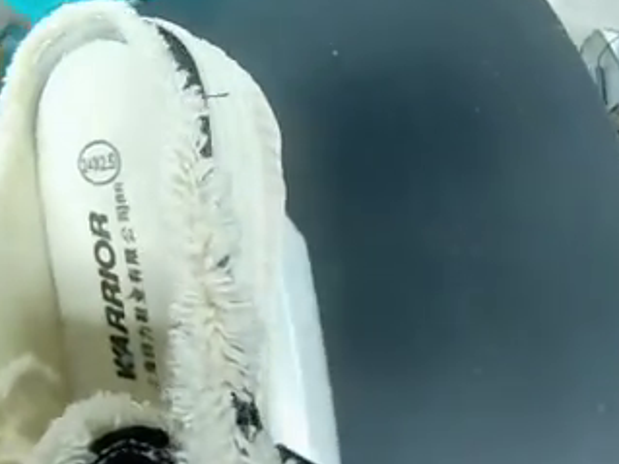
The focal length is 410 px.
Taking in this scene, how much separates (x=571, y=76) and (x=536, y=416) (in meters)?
0.353

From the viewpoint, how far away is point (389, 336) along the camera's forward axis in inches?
13.02

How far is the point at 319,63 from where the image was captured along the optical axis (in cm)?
40.2

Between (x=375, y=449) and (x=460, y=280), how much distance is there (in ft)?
0.527

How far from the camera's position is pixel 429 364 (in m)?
0.321

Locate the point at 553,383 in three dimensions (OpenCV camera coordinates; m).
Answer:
(0.223, 0.122, 0.302)

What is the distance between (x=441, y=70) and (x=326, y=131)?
0.453ft

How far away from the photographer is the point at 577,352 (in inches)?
12.03

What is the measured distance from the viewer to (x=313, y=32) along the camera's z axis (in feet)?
1.354

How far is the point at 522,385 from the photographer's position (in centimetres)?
30.6

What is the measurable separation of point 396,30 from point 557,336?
1.116 ft

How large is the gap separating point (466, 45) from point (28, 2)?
20.83 inches

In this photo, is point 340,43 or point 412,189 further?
point 340,43

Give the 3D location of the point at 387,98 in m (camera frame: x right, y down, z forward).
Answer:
(0.077, -0.132, 0.382)

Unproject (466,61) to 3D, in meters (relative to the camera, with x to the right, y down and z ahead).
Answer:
(0.166, -0.183, 0.383)

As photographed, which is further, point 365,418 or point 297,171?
point 297,171

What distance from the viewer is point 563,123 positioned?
355 millimetres

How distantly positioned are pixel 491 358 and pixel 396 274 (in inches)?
4.35

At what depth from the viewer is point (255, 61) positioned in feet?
1.355

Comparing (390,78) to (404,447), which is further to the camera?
(390,78)

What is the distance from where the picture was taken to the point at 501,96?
1.212 feet
